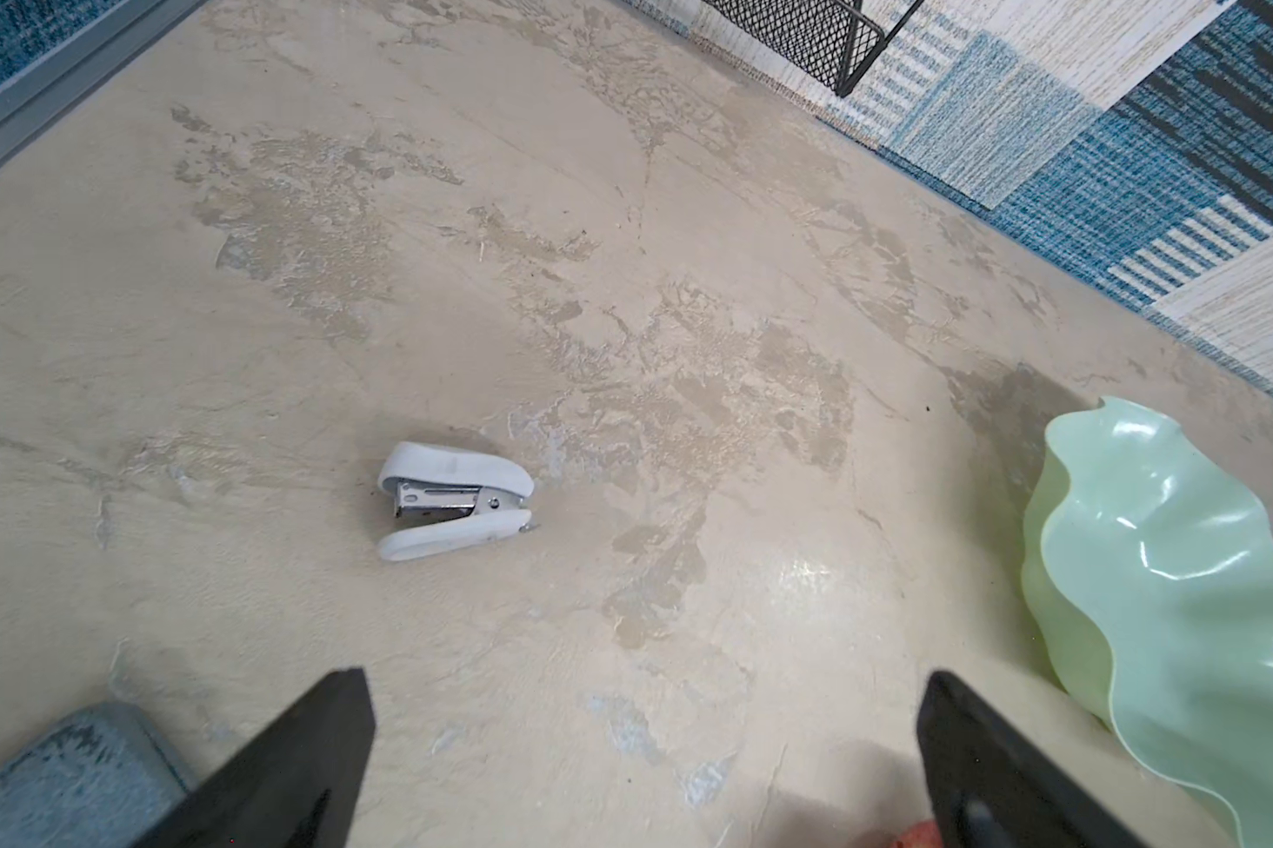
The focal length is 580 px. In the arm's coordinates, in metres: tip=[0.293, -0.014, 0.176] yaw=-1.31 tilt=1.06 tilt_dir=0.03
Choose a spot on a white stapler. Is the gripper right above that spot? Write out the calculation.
White stapler: pixel (460, 490)
Going straight down, the gripper lands at: (472, 739)
Error right in the image ≈ -0.020 m
Error up in the image ≈ 0.082 m
Image right, in the arm's axes = (cos(yaw), sin(yaw)) = (cos(-1.31), sin(-1.31)) = (0.258, -0.966)
Image up, in the arm's axes = (-sin(yaw), cos(yaw)) = (0.966, 0.258)
Move = error right · image right + error up · image up = -0.020 · (0.258, -0.966) + 0.082 · (0.966, 0.258) = (0.074, 0.040) m
Goal = tip + move = (0.293, -0.014) + (0.074, 0.040) = (0.367, 0.026) m
Distance to move = √(0.074² + 0.040²) = 0.084 m
Lined up (within 0.02 m)? 0.084 ≥ 0.02, so no
